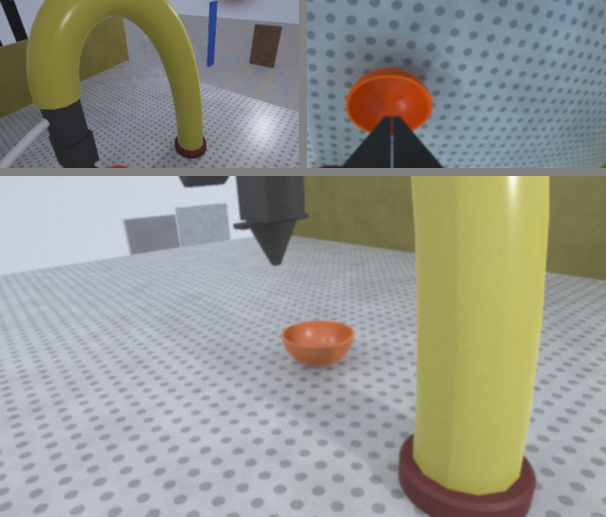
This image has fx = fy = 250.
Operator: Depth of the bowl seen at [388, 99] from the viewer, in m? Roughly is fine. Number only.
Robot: 0.27
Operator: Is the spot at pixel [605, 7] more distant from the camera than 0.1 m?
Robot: yes
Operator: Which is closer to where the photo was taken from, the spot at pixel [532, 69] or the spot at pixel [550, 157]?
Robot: spot at pixel [532, 69]
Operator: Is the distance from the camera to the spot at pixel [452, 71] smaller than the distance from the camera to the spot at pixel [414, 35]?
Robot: no
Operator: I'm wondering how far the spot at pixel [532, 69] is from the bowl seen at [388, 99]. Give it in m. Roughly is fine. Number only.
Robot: 0.17
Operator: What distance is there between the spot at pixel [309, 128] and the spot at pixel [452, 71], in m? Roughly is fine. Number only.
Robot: 0.20
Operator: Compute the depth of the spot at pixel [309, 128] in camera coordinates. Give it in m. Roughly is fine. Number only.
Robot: 0.28
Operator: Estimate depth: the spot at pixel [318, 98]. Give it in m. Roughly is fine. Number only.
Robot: 0.25
